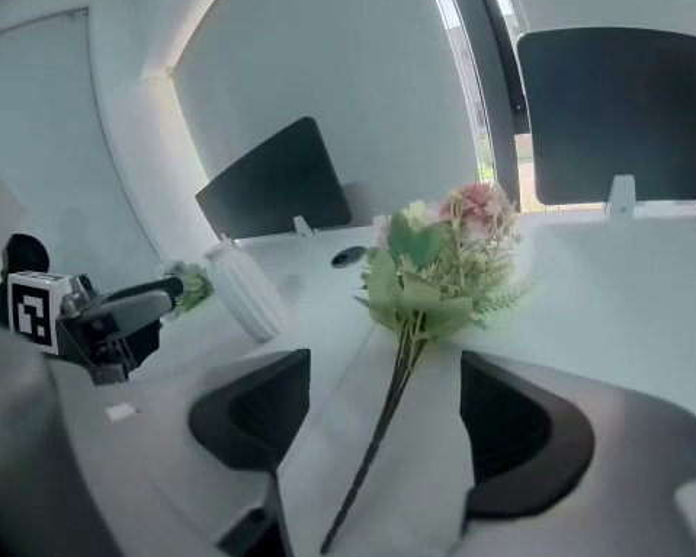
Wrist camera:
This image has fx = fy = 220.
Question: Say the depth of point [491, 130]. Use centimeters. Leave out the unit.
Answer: 37.8

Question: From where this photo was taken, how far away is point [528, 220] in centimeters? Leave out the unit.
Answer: 25.4

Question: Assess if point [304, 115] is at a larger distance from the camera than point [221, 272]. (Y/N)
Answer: Y

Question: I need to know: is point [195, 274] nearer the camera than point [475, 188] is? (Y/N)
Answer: N

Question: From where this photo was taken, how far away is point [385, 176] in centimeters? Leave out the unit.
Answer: 52.5

